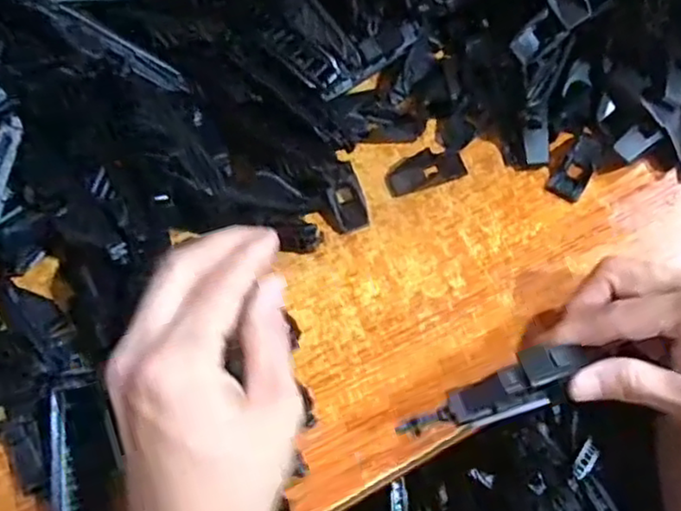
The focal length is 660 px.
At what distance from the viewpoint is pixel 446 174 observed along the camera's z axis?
359 mm

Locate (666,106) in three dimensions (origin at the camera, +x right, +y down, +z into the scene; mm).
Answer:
(178, -81, 339)

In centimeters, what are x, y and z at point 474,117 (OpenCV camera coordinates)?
(7.7, -7.9, 36.9)

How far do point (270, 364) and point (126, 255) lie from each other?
110 mm

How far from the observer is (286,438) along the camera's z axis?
0.817 ft

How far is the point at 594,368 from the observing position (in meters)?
0.273

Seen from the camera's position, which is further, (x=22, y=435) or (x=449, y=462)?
(x=449, y=462)

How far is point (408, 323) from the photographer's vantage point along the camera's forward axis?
33.7 cm

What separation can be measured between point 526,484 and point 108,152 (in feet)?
2.079

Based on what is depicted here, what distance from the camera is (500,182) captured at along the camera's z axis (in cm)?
36.1

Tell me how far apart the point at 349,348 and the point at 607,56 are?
20.9 centimetres

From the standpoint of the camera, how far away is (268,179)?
0.351 metres

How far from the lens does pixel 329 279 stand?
35.1 cm

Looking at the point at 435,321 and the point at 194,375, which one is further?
the point at 435,321

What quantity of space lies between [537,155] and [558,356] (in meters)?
0.123

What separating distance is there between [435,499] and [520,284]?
1.702 feet

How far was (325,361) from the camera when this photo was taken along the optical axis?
1.100ft

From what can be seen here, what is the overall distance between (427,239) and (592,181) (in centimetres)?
9.8

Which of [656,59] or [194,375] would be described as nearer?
[194,375]

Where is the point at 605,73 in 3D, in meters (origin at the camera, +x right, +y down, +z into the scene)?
(0.146, -0.101, 0.347)

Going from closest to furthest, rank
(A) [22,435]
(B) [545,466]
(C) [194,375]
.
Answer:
(C) [194,375]
(A) [22,435]
(B) [545,466]

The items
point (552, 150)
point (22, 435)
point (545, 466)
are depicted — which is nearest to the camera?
point (22, 435)

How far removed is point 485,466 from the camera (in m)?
0.780
